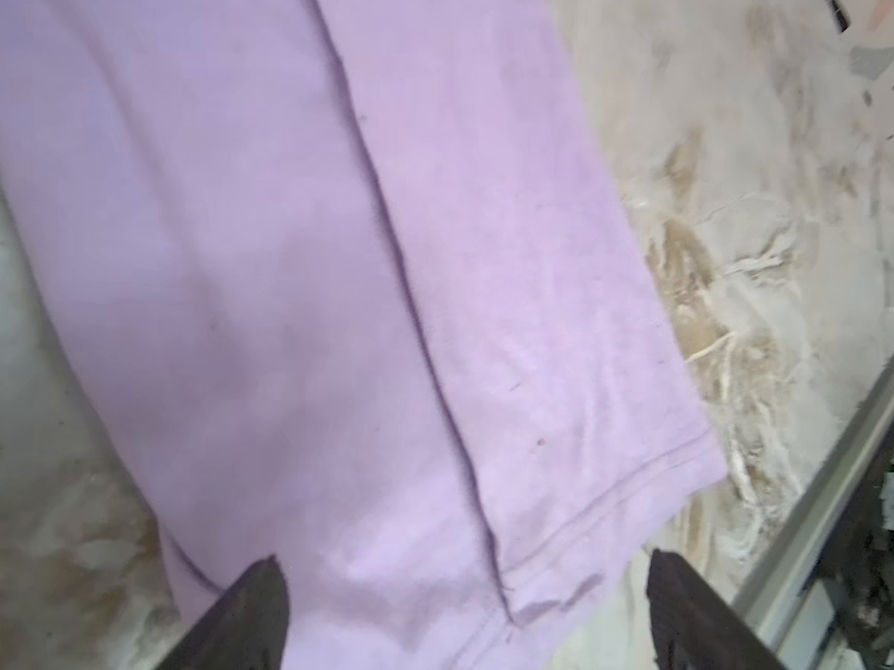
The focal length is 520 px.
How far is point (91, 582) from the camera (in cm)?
12.9
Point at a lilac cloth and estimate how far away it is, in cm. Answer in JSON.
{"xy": [332, 364], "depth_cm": 17.0}
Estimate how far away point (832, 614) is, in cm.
29.3
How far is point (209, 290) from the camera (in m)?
0.155
